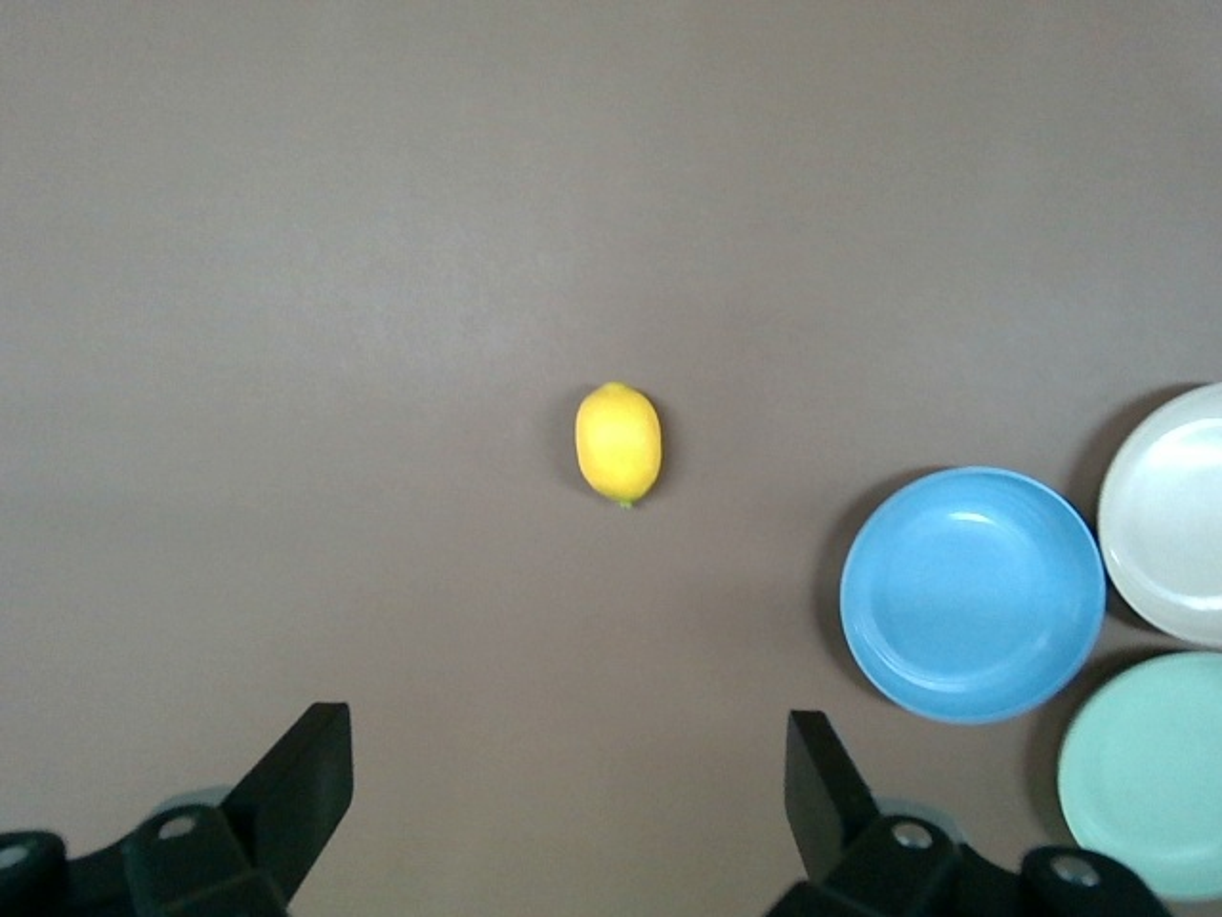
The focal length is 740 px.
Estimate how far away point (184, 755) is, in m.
0.63
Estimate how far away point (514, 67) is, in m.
0.56
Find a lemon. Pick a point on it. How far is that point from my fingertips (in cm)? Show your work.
Where the fingertips would meet: pixel (570, 746), depth ≈ 16.4 cm
Lemon: pixel (619, 442), depth ≈ 52.1 cm
Ahead = object depth - fingertip depth = 52.1 - 16.4 = 35.7 cm
Right of the fingertips ≈ 1.2 cm
Down from the fingertips ≈ -7.9 cm
Straight-line distance = √(ahead² + right² + down²) = √(35.7² + 1.2² + (-7.9)²) = 36.6 cm
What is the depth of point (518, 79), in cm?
55.8
